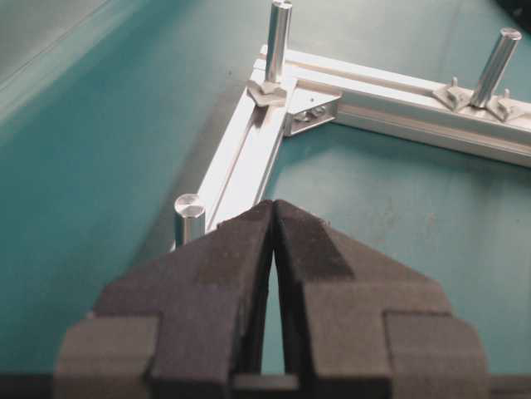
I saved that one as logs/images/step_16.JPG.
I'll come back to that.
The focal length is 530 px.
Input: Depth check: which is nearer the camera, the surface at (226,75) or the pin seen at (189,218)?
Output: the pin seen at (189,218)
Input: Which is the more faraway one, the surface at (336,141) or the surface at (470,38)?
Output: the surface at (470,38)
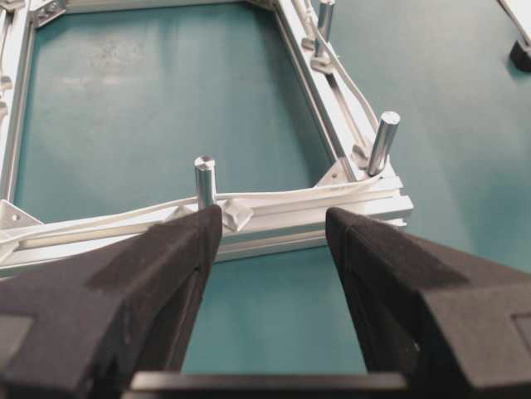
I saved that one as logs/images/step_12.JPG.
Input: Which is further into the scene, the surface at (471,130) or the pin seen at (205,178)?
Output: the surface at (471,130)
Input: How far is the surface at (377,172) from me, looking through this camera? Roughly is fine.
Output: 38 cm
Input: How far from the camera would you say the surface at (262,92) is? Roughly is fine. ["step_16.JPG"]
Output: 33 cm
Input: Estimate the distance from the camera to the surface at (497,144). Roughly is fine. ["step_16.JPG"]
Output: 35 cm
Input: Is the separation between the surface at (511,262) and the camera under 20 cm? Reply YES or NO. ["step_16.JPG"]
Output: NO
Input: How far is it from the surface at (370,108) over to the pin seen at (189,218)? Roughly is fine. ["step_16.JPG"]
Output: 21 cm
